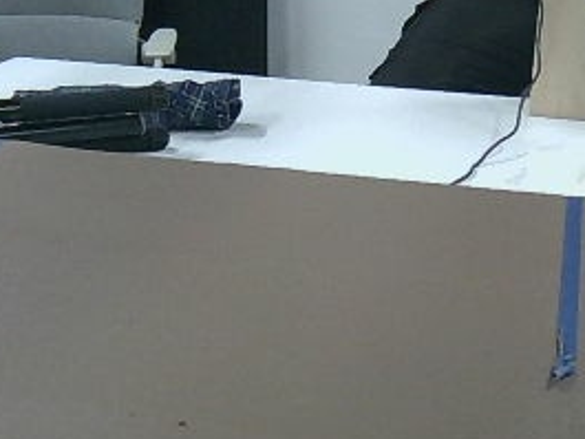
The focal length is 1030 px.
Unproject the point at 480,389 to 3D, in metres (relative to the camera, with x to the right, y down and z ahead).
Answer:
(0.079, 0.071, 0.422)

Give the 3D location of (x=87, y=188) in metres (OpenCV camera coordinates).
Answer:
(-0.127, -0.018, 0.657)

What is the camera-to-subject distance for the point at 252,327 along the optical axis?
47.6cm

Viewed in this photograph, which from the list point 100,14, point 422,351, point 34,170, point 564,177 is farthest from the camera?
point 100,14

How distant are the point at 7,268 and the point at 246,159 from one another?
0.540 metres

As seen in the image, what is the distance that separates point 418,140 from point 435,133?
4.0cm

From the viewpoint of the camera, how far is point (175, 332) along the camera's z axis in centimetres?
47.1

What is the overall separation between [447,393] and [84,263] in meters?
0.221

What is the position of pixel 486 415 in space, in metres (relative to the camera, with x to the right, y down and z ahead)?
(0.078, 0.078, 0.401)

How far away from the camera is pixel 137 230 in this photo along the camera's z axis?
0.593 metres

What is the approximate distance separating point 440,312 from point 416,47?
108.6 cm

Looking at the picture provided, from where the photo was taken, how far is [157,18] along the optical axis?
247.7 cm

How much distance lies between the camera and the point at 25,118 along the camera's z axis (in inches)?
40.04

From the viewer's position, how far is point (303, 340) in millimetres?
464

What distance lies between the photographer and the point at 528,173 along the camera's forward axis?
0.987m

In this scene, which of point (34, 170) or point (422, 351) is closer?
point (422, 351)

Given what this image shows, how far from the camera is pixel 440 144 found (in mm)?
1123

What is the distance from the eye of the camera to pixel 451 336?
0.468m

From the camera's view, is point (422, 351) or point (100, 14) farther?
point (100, 14)

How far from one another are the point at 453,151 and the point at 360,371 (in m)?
0.689

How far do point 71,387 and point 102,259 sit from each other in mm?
135

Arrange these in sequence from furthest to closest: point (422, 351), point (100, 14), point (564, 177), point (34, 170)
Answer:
point (100, 14) > point (564, 177) > point (34, 170) > point (422, 351)

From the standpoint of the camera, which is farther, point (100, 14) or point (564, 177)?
point (100, 14)
